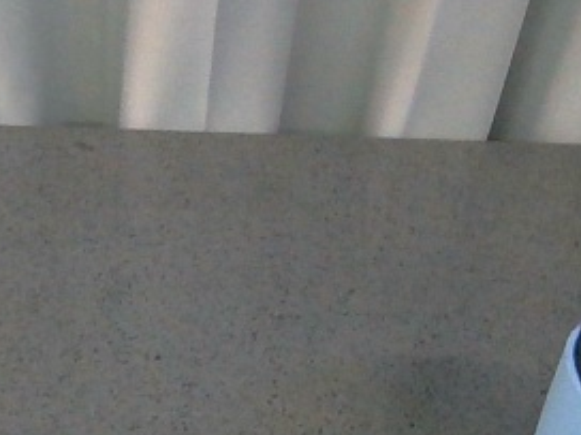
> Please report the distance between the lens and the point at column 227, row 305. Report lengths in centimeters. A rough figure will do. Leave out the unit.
50
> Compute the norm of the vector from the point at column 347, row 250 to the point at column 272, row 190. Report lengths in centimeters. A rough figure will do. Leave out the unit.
8
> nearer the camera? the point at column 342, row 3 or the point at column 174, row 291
point at column 174, row 291
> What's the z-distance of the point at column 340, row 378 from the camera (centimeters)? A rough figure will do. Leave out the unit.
46
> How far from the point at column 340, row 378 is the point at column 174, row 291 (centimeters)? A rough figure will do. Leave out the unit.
11
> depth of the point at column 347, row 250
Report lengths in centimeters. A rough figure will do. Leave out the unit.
55
